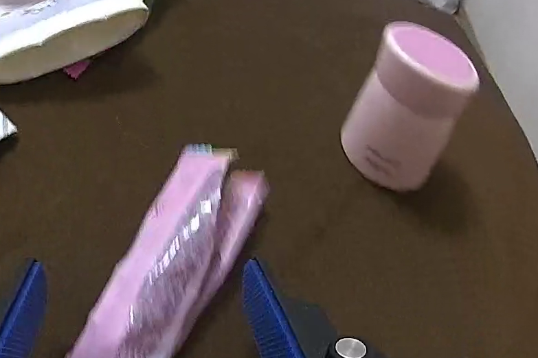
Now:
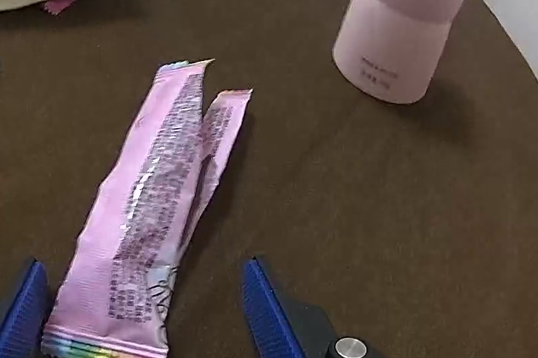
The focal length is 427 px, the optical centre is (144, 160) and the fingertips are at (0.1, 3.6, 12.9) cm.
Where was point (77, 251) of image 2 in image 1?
[87, 327]
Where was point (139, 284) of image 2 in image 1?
out of view
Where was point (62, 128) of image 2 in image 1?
[80, 203]
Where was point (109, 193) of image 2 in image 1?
[122, 280]
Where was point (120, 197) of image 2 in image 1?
[131, 286]
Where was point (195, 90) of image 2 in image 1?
[215, 185]
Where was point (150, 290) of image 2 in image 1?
out of view
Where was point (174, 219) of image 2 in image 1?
[178, 309]
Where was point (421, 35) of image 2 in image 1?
[426, 129]
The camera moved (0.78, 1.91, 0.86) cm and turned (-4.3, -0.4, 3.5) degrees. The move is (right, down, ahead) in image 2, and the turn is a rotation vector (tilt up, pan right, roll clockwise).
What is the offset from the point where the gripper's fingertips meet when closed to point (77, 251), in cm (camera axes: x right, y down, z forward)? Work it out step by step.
In image 1: (87, 327)
Lens distortion: too large to triangulate
Estimated depth ≈ 11.6 cm
Right of the camera = (x - centre x) × depth / focal length = (77 - 144) × 11.6 / 427 = -1.8 cm
Down from the camera = (y - centre y) × depth / focal length = (251 - 160) × 11.6 / 427 = 2.5 cm
Offset = (right, down, depth) - fingertips = (-1.8, 2.5, 11.6) - (0.1, 3.6, 12.9) = (-1.9, -1.1, -1.3) cm
Would closing now pinch that exact spot? maybe
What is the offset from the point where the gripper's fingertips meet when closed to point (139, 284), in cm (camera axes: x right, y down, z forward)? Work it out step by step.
In image 1: out of view, so can't triangulate
Estimated depth ≈ 11.1 cm
Right of the camera = (x - centre x) × depth / focal length = (139 - 144) × 11.1 / 427 = -0.1 cm
Down from the camera = (y - centre y) × depth / focal length = (284 - 160) × 11.1 / 427 = 3.2 cm
Offset = (right, down, depth) - fingertips = (-0.1, 3.2, 11.1) - (0.1, 3.6, 12.9) = (-0.2, -0.4, -1.8) cm
Would closing now pinch that exact spot? yes
